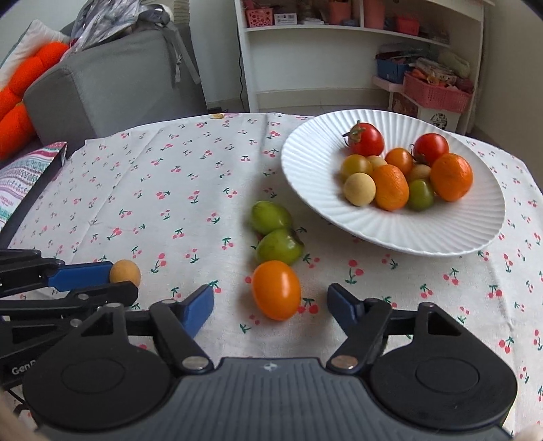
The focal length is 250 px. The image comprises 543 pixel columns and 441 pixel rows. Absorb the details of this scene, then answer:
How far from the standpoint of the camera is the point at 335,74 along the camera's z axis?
1075mm

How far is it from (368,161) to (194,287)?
173 millimetres

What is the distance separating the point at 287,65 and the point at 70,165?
3.553 feet

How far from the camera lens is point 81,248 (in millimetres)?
213

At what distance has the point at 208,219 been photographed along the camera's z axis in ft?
0.712

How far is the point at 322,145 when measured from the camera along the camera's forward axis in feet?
0.775

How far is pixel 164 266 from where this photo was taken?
189 mm

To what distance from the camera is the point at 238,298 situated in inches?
6.59

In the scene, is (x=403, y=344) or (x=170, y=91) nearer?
(x=403, y=344)

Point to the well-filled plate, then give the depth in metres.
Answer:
[305,159], 0.215 metres

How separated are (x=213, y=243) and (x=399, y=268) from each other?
14.5 cm

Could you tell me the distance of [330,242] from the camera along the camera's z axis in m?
0.191

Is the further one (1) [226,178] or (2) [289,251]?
(1) [226,178]

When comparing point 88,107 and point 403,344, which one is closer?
point 403,344

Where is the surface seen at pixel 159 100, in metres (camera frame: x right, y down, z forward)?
(-0.324, -0.386, 0.625)

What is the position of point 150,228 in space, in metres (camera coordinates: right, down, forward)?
(-0.112, -0.003, 0.220)

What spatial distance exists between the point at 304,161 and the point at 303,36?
1128mm

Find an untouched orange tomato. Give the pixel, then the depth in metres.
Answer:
(277, 290), 0.139 metres

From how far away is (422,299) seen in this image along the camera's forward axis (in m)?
0.147
